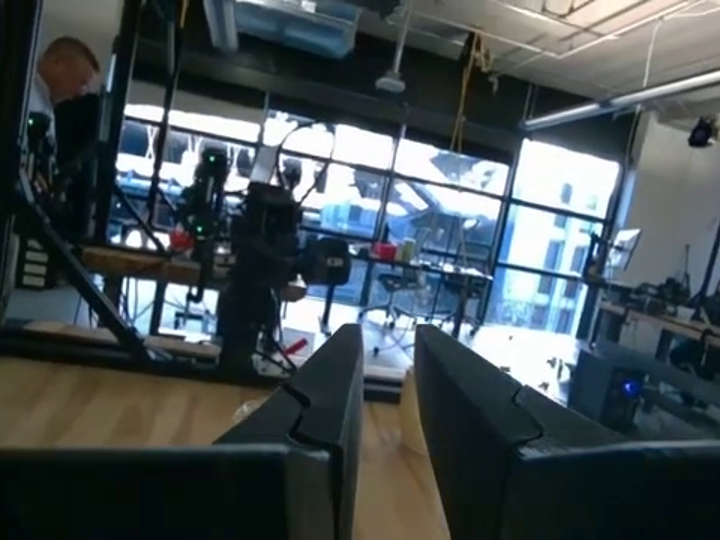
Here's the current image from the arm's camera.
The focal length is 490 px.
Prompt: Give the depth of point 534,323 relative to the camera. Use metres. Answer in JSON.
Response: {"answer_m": 5.00}

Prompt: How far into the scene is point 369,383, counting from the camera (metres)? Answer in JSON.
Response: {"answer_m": 0.83}

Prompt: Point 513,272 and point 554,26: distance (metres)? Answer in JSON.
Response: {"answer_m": 2.24}

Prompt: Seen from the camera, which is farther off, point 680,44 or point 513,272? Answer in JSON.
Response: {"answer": "point 513,272"}

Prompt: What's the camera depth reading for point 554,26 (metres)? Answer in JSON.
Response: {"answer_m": 4.04}

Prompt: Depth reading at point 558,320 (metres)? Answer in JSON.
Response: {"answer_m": 5.02}

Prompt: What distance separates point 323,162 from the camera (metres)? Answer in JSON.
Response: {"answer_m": 4.69}

